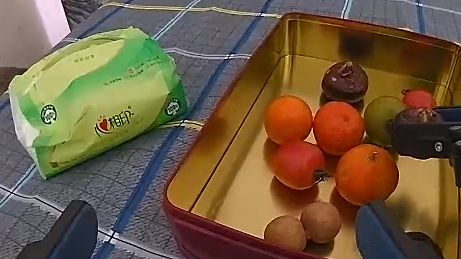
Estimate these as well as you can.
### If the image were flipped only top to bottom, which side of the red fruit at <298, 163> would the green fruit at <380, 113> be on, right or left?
Right.

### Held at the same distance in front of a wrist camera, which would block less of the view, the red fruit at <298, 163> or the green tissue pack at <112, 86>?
The red fruit.

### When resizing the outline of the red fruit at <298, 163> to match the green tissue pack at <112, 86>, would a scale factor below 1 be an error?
Yes.

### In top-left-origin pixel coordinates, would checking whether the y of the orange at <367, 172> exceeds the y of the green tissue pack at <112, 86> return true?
Yes.

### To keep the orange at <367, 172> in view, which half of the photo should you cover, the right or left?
Left.

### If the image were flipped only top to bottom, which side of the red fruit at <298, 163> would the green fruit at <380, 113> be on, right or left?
Right.

